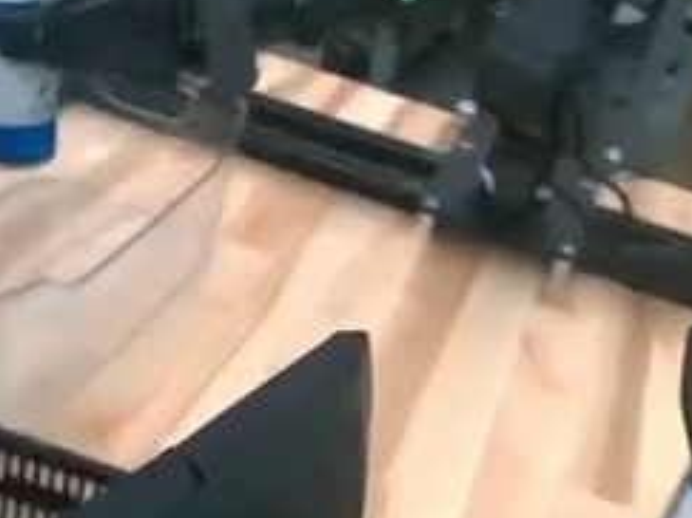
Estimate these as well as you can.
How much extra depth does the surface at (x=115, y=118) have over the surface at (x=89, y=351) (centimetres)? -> 22.0 cm
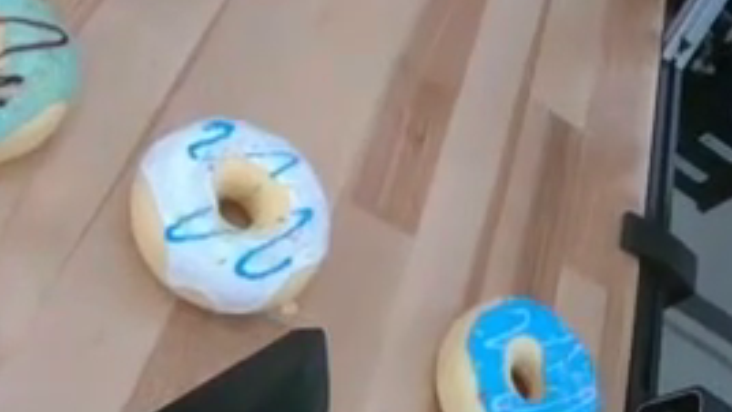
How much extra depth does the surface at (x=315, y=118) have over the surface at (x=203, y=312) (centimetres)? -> 7.5 cm
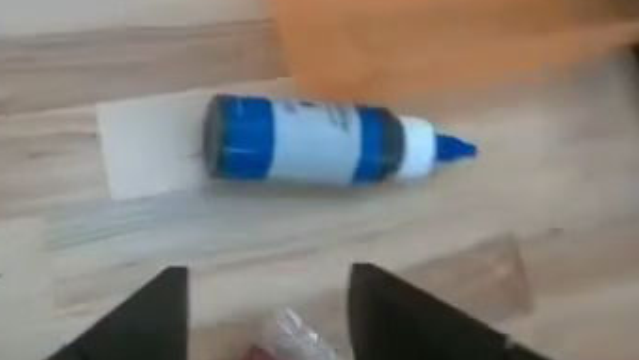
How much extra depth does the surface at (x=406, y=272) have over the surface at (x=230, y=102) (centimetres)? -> 4.8 cm
